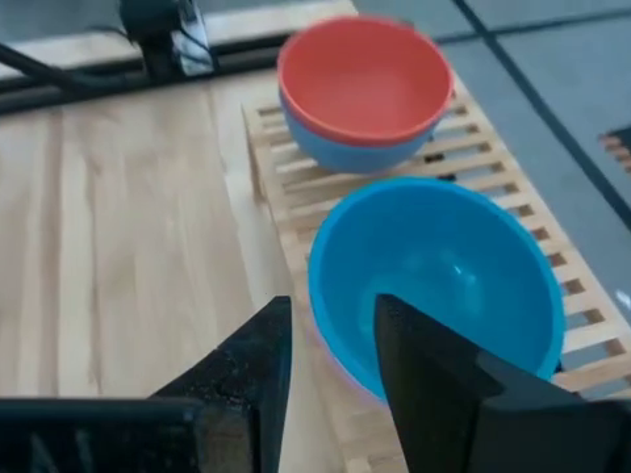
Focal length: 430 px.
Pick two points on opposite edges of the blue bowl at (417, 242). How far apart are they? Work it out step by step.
Actual size ≈ 15.0 cm
Edges: (310, 298), (550, 269)
Size in the image = √((550 − 310)² + (298 − 269)²) = 242 px
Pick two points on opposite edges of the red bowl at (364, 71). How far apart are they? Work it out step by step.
Actual size ≈ 14.6 cm
Edges: (279, 80), (451, 80)
Size in the image = 451 − 279 = 172 px
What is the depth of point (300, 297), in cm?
35.2
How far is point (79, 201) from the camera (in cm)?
60.3
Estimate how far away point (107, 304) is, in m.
0.53
